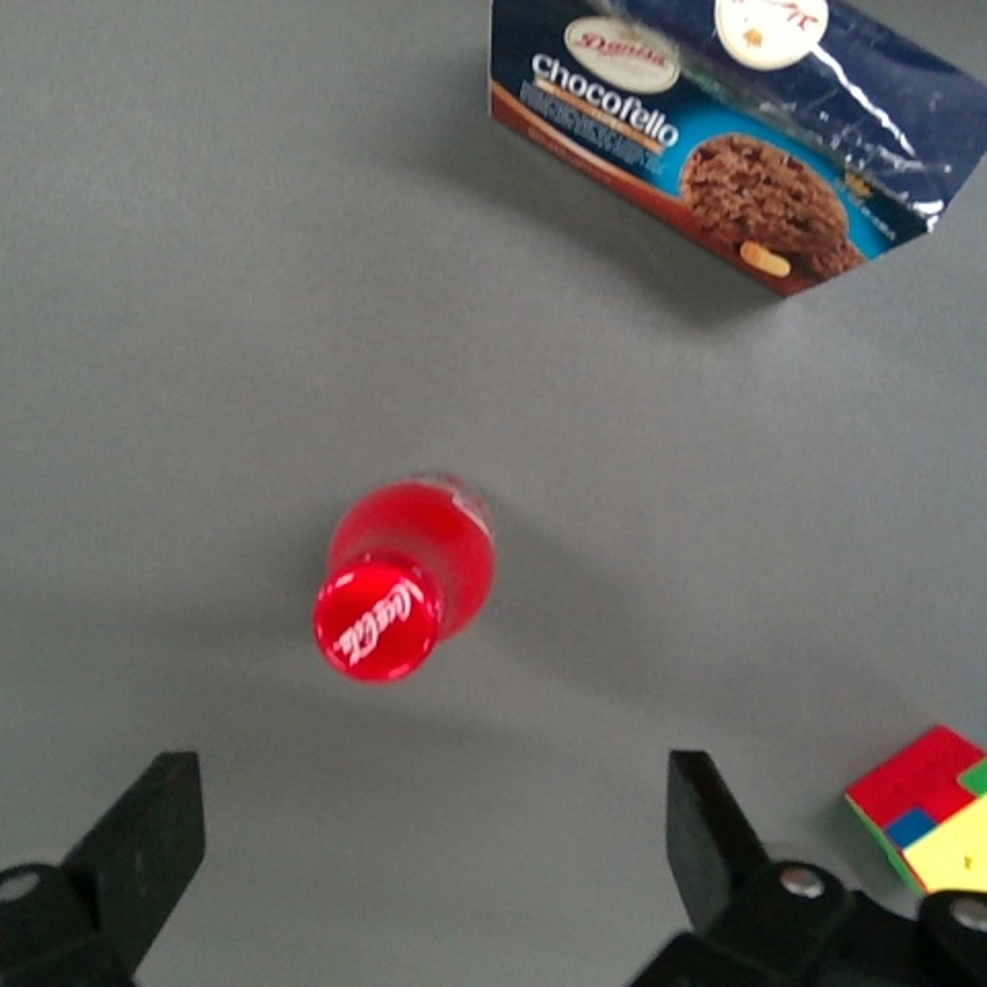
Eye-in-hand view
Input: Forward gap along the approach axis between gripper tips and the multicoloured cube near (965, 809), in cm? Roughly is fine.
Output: around 15 cm
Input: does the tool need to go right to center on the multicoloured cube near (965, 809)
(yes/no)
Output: yes
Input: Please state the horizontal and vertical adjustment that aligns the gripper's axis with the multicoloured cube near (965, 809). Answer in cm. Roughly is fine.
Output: 20 cm right and 9 cm down
